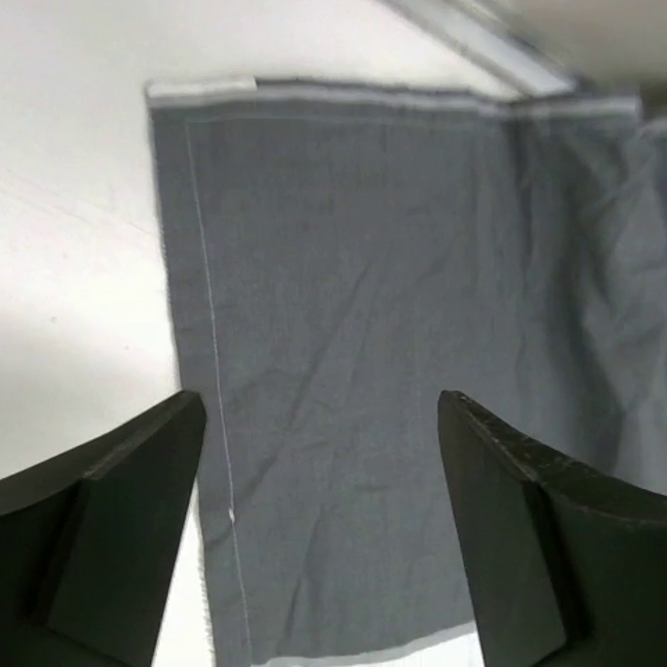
Sideways adjustment for the grey cloth at (562, 260), in cm?

14.7cm to the right.

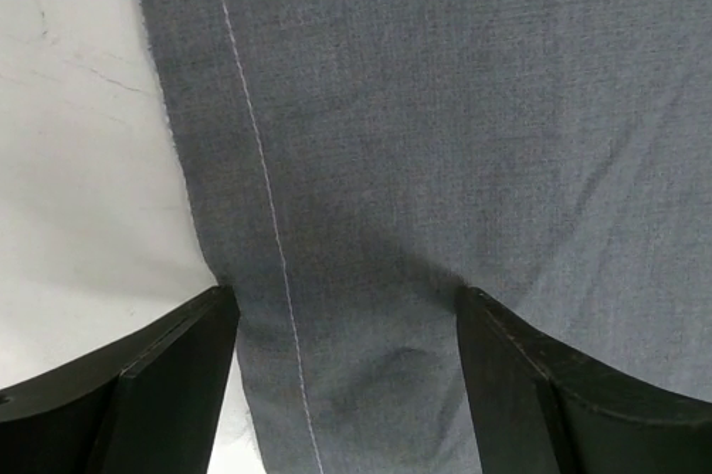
Sideways adjustment for the grey cloth at (538, 97), in cm?

4.8cm to the right.

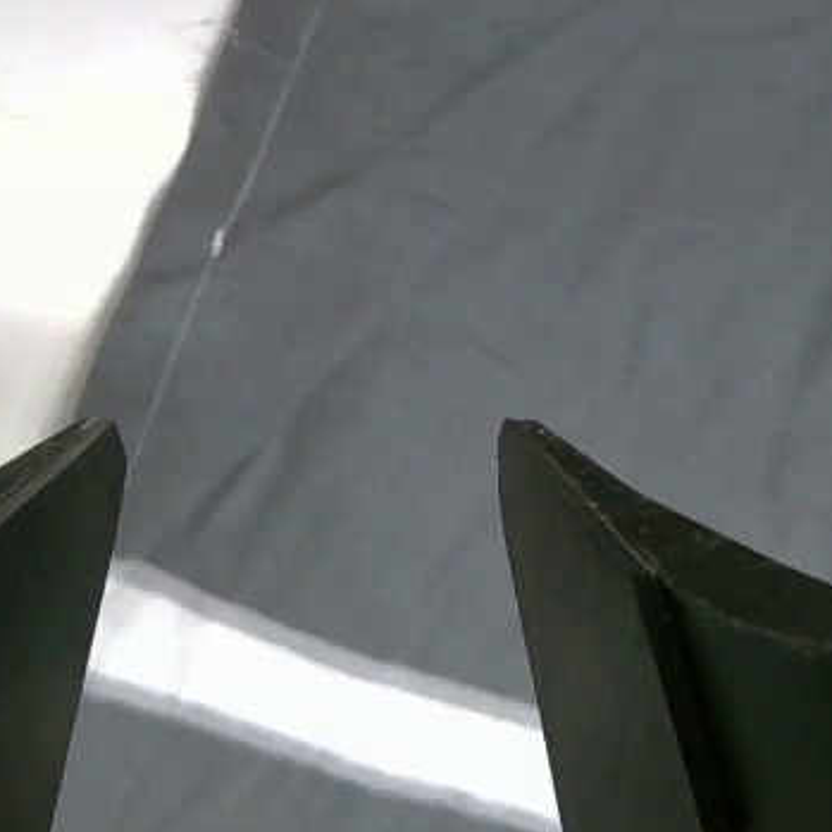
Sideways adjustment for the grey cloth at (649, 108), in cm?

10.0cm to the right.

